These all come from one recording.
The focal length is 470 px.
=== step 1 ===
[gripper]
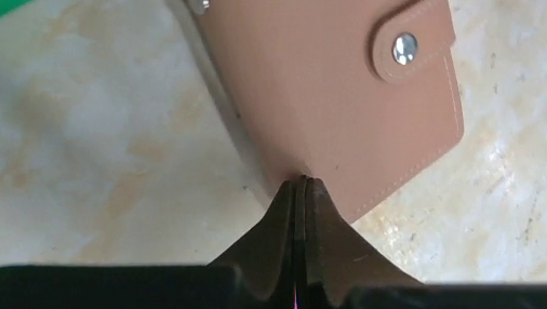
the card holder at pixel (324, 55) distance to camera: 13.9 cm
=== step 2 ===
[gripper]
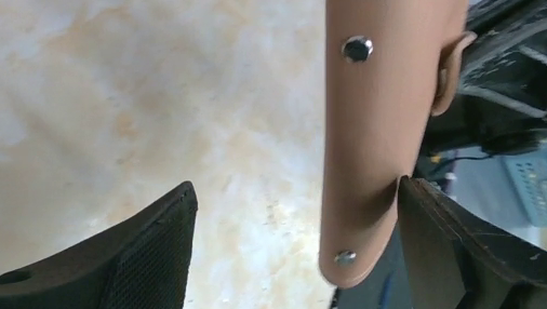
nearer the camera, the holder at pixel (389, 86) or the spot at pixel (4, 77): The holder at pixel (389, 86)
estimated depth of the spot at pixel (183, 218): 12.4 cm
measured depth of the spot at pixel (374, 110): 11.9 cm
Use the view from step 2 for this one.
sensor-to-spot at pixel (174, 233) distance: 11.5 cm
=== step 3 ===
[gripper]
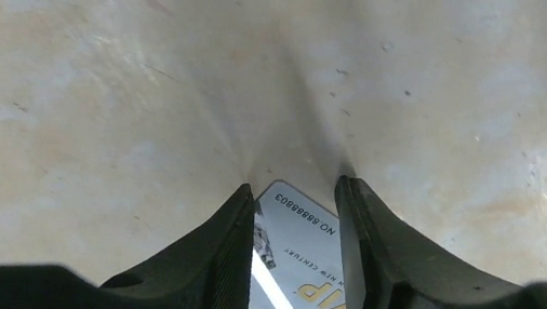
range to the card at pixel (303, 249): 16.6 cm
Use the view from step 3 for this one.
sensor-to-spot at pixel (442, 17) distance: 12.0 cm
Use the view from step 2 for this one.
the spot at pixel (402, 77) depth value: 11.6 cm
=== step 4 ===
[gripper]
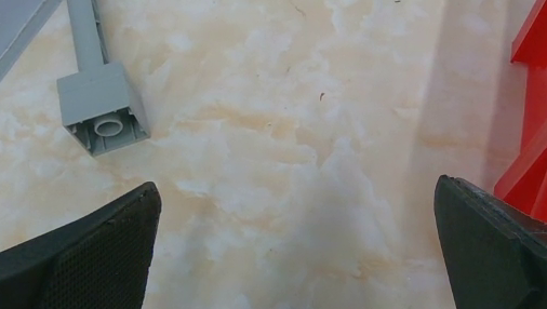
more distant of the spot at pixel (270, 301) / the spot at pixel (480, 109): The spot at pixel (480, 109)
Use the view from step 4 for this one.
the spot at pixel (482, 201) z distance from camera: 12.6 cm
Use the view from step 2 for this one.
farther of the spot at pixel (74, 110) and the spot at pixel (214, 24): The spot at pixel (214, 24)
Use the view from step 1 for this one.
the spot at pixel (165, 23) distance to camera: 13.5 cm
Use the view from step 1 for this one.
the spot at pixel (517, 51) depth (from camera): 20.3 cm
